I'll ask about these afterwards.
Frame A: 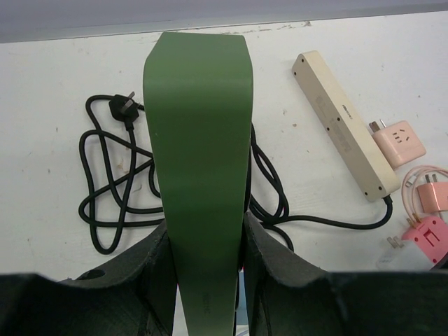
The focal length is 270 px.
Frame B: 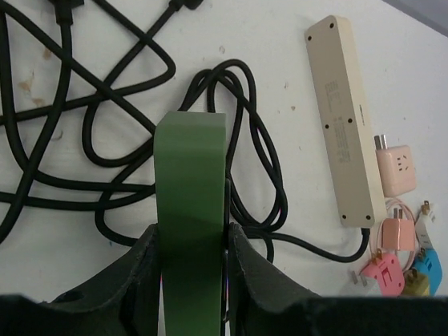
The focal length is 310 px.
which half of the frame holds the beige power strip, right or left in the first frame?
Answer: right
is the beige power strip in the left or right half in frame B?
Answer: right
